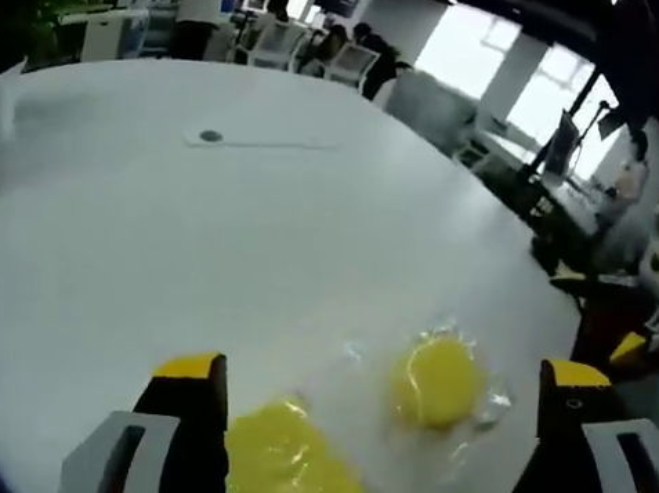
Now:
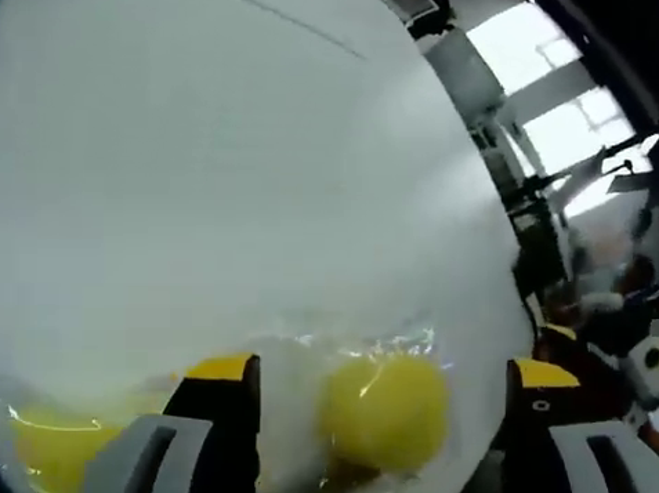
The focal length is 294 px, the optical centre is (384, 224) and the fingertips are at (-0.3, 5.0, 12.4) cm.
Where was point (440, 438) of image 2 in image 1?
[483, 397]
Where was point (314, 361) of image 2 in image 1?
[366, 365]
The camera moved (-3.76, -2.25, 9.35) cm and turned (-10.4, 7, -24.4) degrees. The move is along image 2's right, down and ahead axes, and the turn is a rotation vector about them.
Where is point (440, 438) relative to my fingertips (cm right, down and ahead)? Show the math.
Match in image 1: (483, 397)
Lens distortion: too large to triangulate
Depth by eye ≈ 14.3 cm
Right of the camera ≈ 3.4 cm
Down from the camera ≈ 13.2 cm
Offset = (right, down, depth) − fingertips = (3.4, 13.2, 14.3) − (-0.3, 5.0, 12.4) = (3.7, 8.2, 1.9) cm
Between the fingers? no
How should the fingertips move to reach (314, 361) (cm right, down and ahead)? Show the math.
Match in image 1: (366, 365)
Lens distortion: significant, but it mostly cancels in the depth
With the camera's turn undone = (366, 365) rotated by (10.4, -7, 24.4) degrees = (289, 282)
Disparity in y = 282 − 361 = -79 px
Pixels from centre = 282 − 224 = 58 px
Depth = (focal length × move down − pixels from centre × move ahead) ÷ disparity = (294 × (-2.25) − 58 × 9.35) ÷ (-79) = (-661.5 − 542.3) ÷ (-79) = -1203.8 ÷ (-79) = 15.2 cm
Right of the camera ≈ -4.0 cm
Down from the camera ≈ 7.8 cm
Offset = (right, down, depth) − fingertips = (-4.0, 7.8, 15.2) − (-0.3, 5.0, 12.4) = (-3.7, 2.8, 2.8) cm
Between the fingers? no
